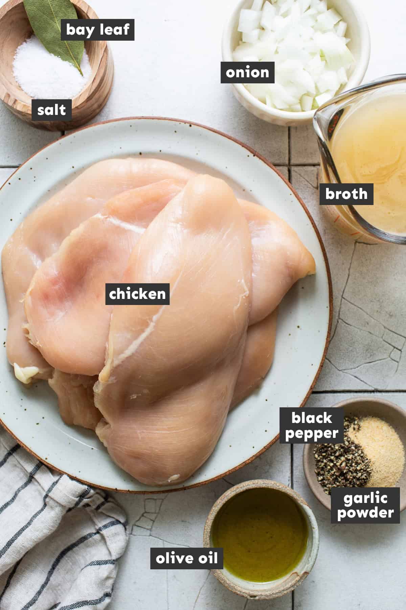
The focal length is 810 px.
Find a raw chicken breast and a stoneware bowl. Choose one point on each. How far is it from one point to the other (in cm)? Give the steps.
Raw chicken breast: pixel (179, 337), depth: about 53.0 cm
Stoneware bowl: pixel (285, 580), depth: about 57.5 cm
Offset across the image: about 19.0 cm
Depth offset = 57.5 - 53.0 = 4.5 cm
Straight-line distance = sqrt(offset across the image^2 + depth offset^2) = sqrt(19.0^2 + 4.5^2) = 19.5 cm
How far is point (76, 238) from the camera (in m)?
0.55
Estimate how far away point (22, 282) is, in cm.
57.1
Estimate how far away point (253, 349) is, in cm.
57.4
